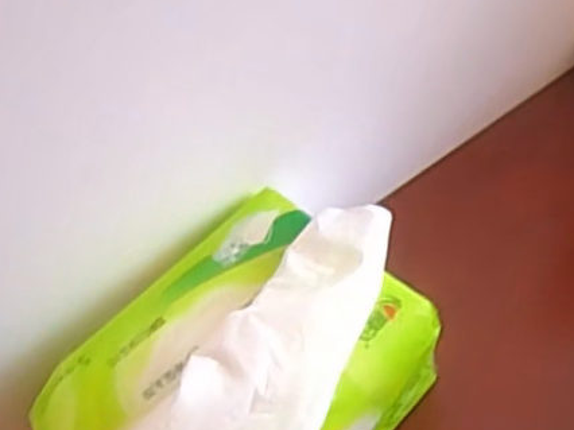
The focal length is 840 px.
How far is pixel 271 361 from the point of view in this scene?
0.948 feet

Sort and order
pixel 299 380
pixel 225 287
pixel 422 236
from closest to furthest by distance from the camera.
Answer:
1. pixel 299 380
2. pixel 225 287
3. pixel 422 236

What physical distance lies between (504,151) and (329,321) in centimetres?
18.7

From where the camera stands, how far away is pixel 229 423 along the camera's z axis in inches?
11.15

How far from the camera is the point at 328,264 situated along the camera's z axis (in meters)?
0.314

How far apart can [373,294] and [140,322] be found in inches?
3.51

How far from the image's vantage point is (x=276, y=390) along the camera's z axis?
0.287 metres

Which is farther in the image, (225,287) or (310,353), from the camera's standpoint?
(225,287)

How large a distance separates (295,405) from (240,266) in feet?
0.225

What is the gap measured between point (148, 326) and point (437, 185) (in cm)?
18.0

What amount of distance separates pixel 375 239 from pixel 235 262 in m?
0.058

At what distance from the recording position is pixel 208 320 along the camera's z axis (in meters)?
0.321

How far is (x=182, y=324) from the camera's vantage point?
32.0 centimetres

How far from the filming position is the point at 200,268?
0.334 meters

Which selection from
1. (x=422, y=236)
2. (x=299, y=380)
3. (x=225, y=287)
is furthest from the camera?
(x=422, y=236)

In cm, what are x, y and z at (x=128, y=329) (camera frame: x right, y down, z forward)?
(-5.9, 4.3, 32.1)

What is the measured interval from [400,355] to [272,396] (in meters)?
0.054

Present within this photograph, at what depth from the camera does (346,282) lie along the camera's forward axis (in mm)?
305

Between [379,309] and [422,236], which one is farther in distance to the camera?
[422,236]

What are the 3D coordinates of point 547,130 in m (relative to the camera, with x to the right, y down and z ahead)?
(0.140, -0.046, 0.440)

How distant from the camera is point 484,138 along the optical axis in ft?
1.456

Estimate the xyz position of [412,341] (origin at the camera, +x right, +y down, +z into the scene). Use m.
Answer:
(0.048, 0.048, 0.314)
